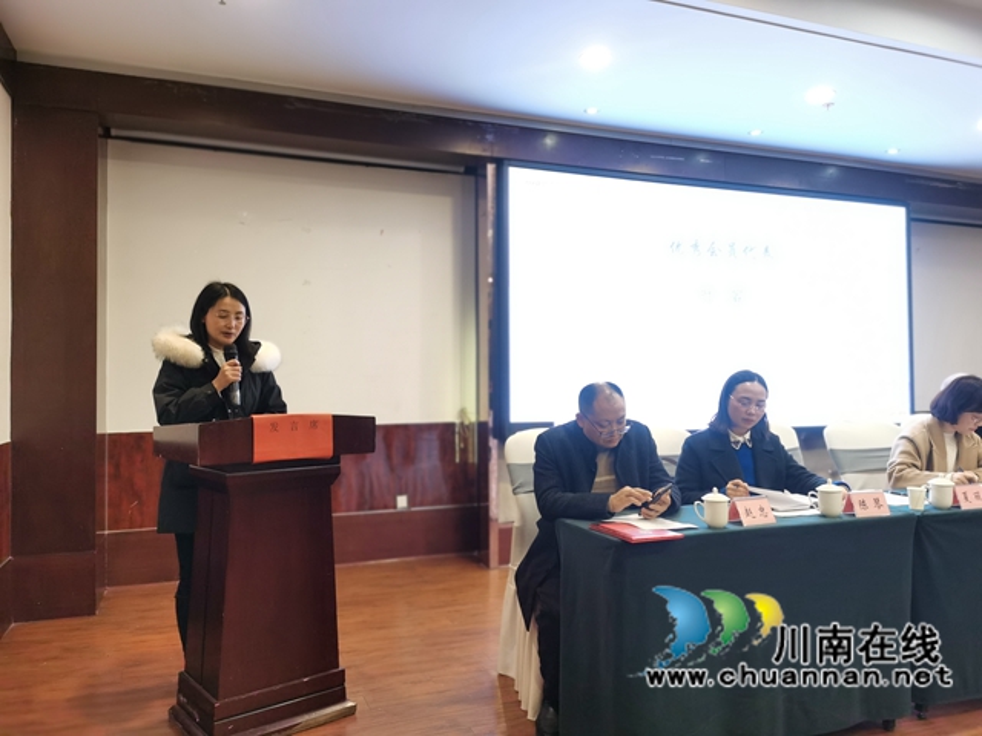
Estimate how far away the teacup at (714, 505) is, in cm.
251.3
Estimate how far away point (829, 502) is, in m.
2.69
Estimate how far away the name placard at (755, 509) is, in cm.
258.9
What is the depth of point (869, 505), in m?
2.76
